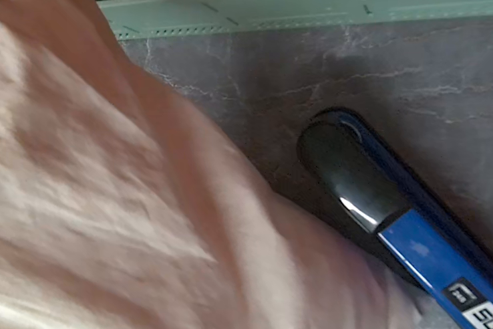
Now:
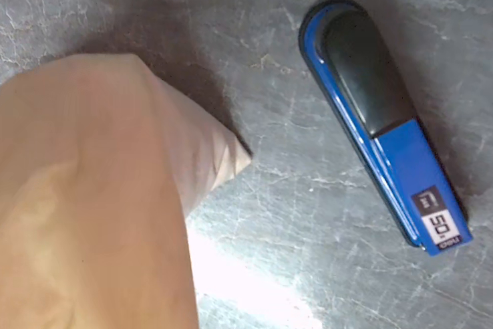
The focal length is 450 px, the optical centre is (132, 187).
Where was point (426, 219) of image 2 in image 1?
[469, 315]
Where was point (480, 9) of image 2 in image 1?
[477, 87]
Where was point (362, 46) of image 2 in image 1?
[334, 150]
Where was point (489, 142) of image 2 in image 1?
out of view
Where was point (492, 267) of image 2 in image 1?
out of view
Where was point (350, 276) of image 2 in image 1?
out of view
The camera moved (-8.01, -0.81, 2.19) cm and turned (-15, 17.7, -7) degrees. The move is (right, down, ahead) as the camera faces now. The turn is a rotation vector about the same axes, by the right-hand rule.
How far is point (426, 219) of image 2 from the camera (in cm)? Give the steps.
Match in image 1: (469, 315)
Lens distortion: small, but non-square pixels can throw off triangulation
Depth ≈ 25.6 cm
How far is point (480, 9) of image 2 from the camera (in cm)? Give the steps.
Match in image 1: (477, 87)
Lens distortion: small, but non-square pixels can throw off triangulation
Depth ≈ 25.7 cm
